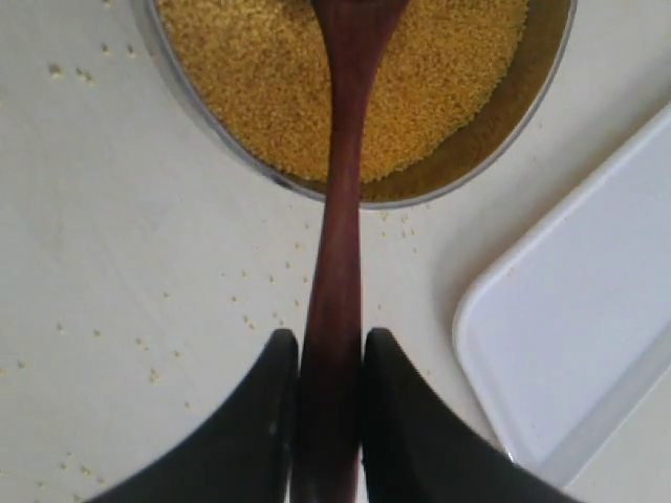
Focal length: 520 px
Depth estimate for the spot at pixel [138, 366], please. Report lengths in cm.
19.6 centimeters
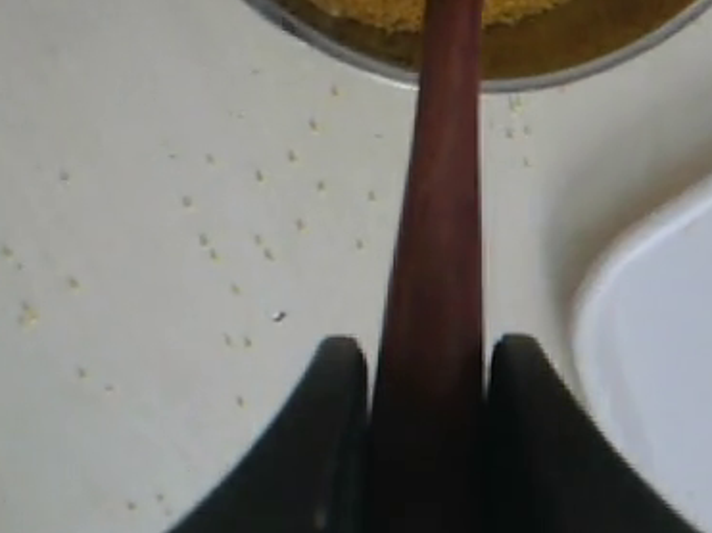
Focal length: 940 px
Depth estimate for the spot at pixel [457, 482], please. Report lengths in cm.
10.3 centimeters
